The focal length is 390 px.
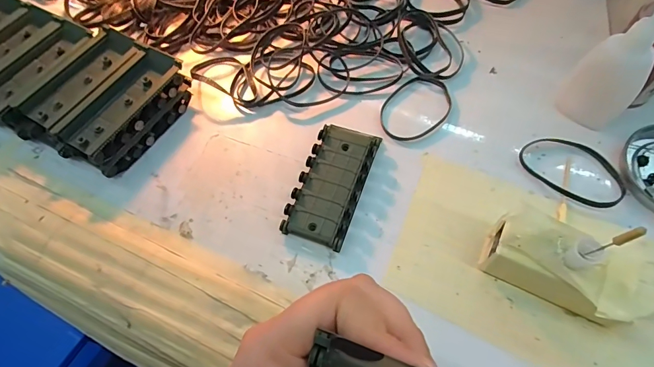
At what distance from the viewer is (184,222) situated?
0.900 feet

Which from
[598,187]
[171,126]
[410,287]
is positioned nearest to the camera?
[410,287]

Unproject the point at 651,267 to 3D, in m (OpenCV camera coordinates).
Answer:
(0.177, 0.046, 0.213)

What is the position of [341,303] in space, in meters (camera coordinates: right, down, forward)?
(0.005, 0.045, 0.146)

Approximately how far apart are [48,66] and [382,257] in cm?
30.6

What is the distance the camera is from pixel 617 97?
27.1 cm

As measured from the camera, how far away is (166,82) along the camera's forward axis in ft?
0.98

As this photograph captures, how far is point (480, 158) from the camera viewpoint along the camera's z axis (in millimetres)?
291

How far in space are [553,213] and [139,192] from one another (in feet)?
0.96

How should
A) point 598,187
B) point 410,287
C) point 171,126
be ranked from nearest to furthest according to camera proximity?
point 410,287 < point 598,187 < point 171,126

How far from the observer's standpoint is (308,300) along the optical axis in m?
0.15

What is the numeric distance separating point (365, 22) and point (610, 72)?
187 mm

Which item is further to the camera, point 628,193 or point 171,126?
point 171,126

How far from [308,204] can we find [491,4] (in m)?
0.27

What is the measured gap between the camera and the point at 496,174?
0.926 feet

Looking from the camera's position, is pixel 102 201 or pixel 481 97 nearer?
pixel 102 201

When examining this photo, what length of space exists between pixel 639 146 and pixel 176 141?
1.153 ft

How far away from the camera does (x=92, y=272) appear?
251 millimetres

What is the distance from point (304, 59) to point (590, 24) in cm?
25.9

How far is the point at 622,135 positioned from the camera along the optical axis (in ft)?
0.94

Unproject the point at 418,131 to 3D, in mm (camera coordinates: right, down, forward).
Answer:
(71, -40, 302)

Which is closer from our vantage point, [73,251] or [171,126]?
[73,251]

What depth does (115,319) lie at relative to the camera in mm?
239
